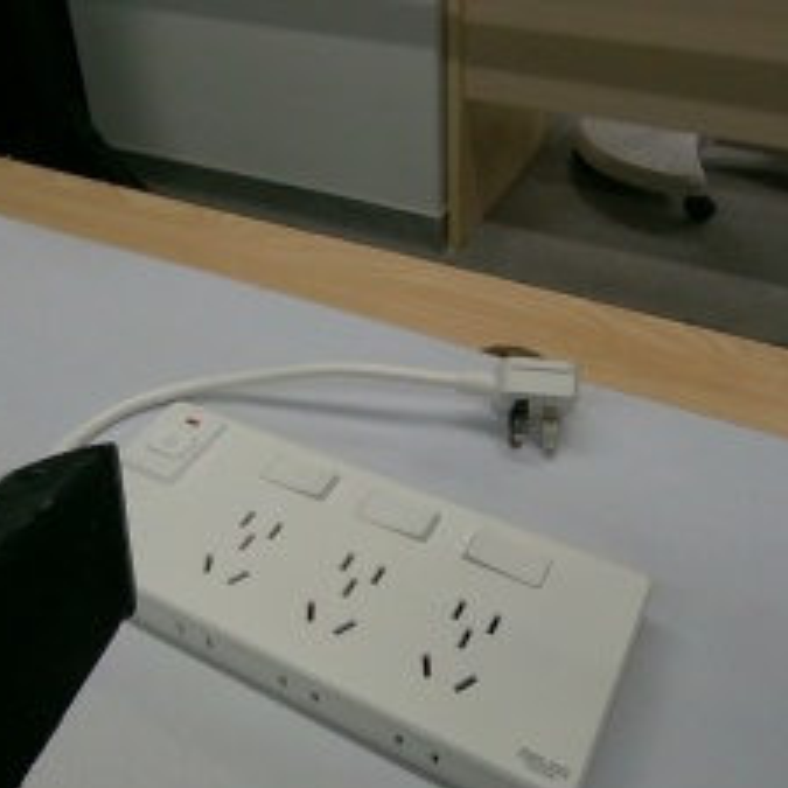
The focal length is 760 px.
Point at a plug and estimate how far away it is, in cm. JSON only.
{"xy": [530, 386], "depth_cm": 33.0}
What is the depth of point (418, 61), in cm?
143.2
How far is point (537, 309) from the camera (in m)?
0.464
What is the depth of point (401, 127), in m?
1.533
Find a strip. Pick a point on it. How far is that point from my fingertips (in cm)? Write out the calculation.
Where the fingertips would meet: pixel (472, 464), depth ~ 11.2 cm
Strip: pixel (372, 621), depth ~ 25.5 cm
Ahead = object depth - fingertip depth = 25.5 - 11.2 = 14.3 cm
Right of the fingertips ~ -2.2 cm
Down from the fingertips ~ 6.1 cm
Distance = sqrt(ahead**2 + right**2 + down**2) = sqrt(14.3**2 + (-2.2)**2 + 6.1**2) = 15.7 cm
